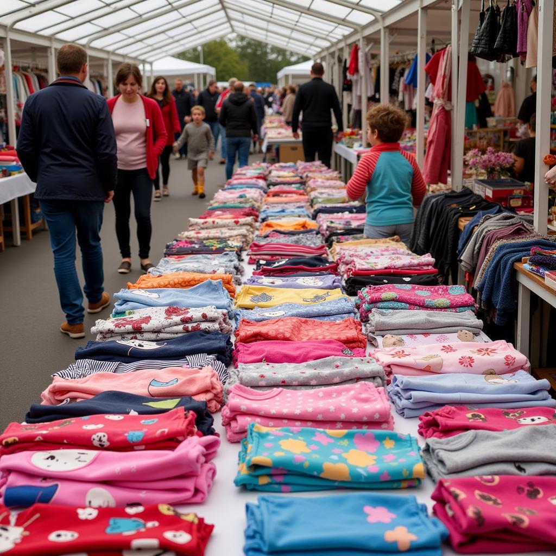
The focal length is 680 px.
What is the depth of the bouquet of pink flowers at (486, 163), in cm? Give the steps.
Opposite edges: (464, 159), (513, 164)
True span ≈ 36.6 cm
Span in pixels = √((513 - 464)² + (164 - 159)²) = 49 px
Distance = focal length × true span / span in pixels = 680 × 36.6 / 49 = 507.9 cm
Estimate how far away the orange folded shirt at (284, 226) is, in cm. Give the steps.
Opposite edges: (258, 228), (317, 224)
True span ≈ 40.0 cm
Span in pixels = √((317 - 258)² + (228 - 224)²) = 59 px
Distance = focal length × true span / span in pixels = 680 × 40.0 / 59 = 461.0 cm
